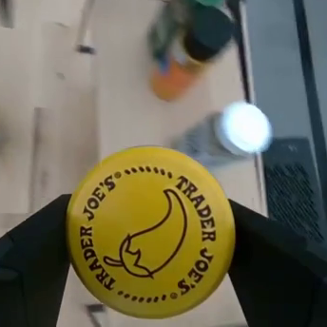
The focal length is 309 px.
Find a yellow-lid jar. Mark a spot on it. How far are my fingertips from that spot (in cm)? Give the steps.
Where the fingertips would meet: pixel (148, 211), depth ≈ 10.9 cm
Yellow-lid jar: pixel (145, 231), depth ≈ 8.2 cm
Ahead = object depth - fingertip depth = 8.2 - 10.9 = -2.7 cm
Right of the fingertips ≈ -0.3 cm
Down from the fingertips ≈ 0.1 cm
Distance = √(ahead² + right² + down²) = √((-2.7)² + (-0.3)² + 0.1²) = 2.7 cm
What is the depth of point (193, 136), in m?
0.31
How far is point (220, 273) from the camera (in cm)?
8.1
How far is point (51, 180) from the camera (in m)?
0.47
